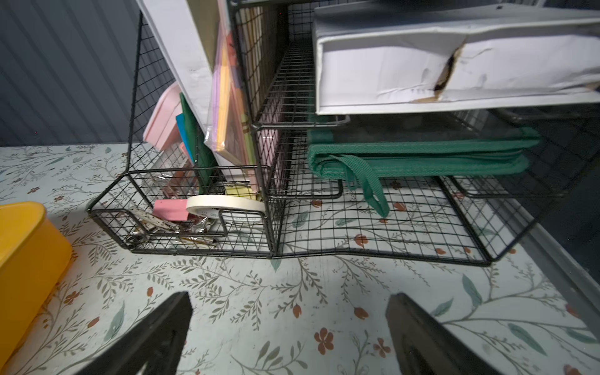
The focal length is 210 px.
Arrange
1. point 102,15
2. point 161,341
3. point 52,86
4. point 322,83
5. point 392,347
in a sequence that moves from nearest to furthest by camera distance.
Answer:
point 161,341 < point 322,83 < point 392,347 < point 102,15 < point 52,86

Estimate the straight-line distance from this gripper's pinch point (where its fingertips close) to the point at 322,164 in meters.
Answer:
0.111

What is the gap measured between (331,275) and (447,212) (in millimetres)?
162

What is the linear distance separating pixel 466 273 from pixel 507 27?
192 mm

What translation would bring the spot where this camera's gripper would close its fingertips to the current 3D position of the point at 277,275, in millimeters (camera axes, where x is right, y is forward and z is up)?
(-14, 126, -40)

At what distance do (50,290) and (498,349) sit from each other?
16.78 inches

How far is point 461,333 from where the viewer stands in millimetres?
172

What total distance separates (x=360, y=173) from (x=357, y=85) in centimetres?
6.3

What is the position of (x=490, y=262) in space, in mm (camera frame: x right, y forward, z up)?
(195, 204, -72)

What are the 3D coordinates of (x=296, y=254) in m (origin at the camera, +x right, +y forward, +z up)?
(0.006, 0.234, -0.074)

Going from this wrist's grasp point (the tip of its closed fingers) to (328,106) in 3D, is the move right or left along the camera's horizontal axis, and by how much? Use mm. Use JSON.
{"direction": "right", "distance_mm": 25}

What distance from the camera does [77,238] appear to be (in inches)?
11.21

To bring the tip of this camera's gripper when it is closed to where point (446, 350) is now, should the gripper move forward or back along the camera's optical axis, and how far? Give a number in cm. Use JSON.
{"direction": "back", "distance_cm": 3.3}

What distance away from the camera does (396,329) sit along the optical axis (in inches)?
3.52

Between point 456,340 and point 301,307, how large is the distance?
6.03 inches

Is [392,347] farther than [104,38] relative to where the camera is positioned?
No

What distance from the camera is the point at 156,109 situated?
0.786 ft

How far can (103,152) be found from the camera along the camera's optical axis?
1.521 feet

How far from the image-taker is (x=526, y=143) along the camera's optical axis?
14.9 centimetres

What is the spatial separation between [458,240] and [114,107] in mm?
656

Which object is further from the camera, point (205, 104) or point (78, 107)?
point (78, 107)

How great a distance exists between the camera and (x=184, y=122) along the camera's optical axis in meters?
0.229

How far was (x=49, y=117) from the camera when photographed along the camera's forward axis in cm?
49.7

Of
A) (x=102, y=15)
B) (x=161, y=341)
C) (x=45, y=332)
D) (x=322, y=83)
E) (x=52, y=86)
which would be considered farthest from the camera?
(x=52, y=86)

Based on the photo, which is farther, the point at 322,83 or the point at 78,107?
the point at 78,107

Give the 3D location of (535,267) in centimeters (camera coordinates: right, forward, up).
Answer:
(23.3, 20.0, -7.5)

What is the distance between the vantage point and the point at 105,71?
41.6 centimetres
